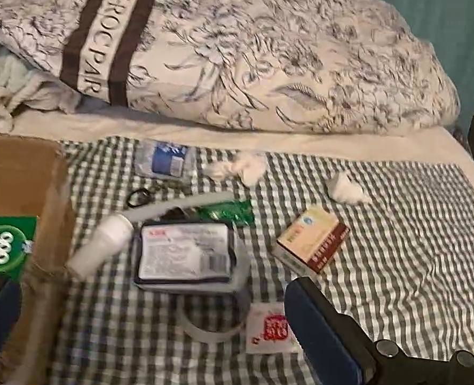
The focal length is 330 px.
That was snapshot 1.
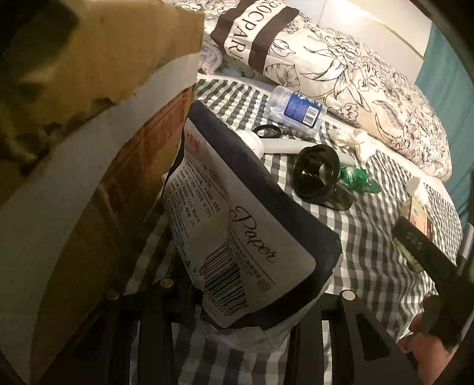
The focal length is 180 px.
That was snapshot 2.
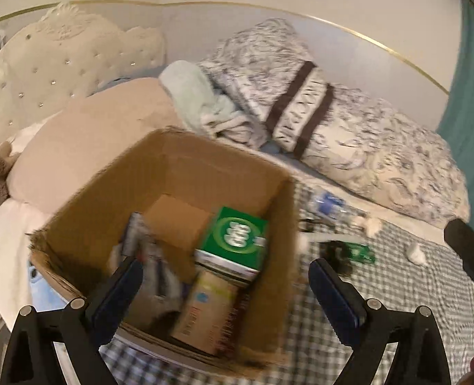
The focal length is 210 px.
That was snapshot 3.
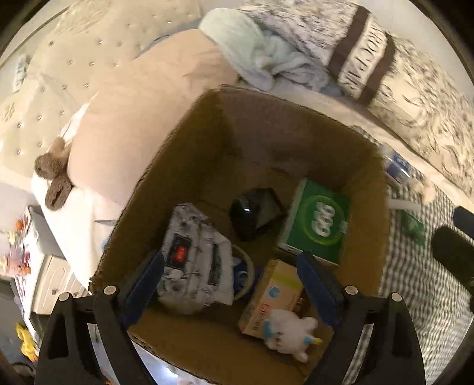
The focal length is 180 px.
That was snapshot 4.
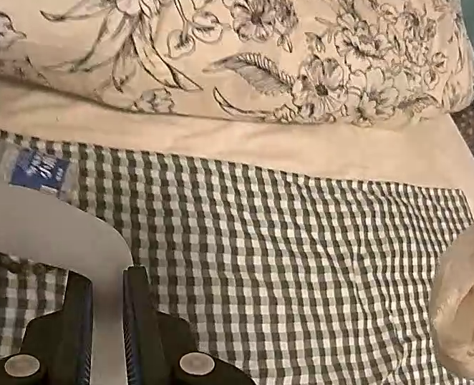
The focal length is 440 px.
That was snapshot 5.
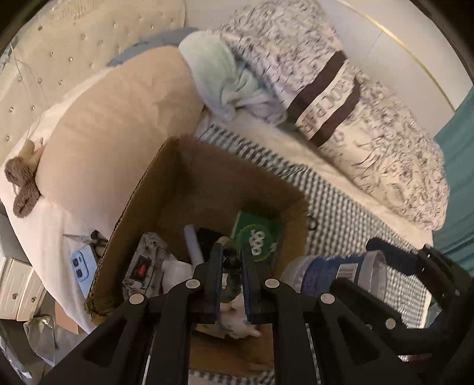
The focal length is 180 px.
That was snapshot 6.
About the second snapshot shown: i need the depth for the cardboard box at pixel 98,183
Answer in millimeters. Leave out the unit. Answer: 56
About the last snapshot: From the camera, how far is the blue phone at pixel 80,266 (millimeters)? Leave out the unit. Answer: 256
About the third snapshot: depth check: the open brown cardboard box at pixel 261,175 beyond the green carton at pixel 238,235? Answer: Yes.
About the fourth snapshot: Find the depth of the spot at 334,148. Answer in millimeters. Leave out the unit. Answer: 199
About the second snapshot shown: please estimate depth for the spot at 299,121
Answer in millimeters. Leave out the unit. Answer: 239
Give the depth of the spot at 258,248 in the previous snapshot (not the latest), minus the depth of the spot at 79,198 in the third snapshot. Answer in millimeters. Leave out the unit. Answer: 334
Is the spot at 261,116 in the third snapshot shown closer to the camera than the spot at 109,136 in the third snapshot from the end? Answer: No.
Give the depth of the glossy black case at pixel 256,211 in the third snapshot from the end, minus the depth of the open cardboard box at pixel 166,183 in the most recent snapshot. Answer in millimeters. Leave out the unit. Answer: -50
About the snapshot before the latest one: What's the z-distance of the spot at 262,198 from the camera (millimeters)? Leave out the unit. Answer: 553
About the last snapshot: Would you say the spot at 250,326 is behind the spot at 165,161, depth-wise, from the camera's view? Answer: No.
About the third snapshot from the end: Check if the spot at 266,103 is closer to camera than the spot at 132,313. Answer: No.
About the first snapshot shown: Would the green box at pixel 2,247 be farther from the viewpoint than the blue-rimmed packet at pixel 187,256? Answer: No.
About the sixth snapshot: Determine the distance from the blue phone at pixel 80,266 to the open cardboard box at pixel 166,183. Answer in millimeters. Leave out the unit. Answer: 253
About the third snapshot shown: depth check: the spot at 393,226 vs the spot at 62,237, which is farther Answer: spot at 393,226
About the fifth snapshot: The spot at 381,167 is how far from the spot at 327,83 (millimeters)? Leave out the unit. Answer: 167
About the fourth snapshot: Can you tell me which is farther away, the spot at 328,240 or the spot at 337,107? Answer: spot at 337,107
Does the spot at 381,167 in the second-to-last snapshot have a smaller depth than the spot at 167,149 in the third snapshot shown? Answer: No.
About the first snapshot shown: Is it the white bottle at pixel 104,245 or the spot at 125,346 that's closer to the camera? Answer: spot at 125,346
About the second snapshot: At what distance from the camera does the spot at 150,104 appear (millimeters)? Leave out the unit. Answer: 76
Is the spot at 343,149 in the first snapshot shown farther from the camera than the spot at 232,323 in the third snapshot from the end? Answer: Yes.
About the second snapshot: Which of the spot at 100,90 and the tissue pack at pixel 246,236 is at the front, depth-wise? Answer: spot at 100,90
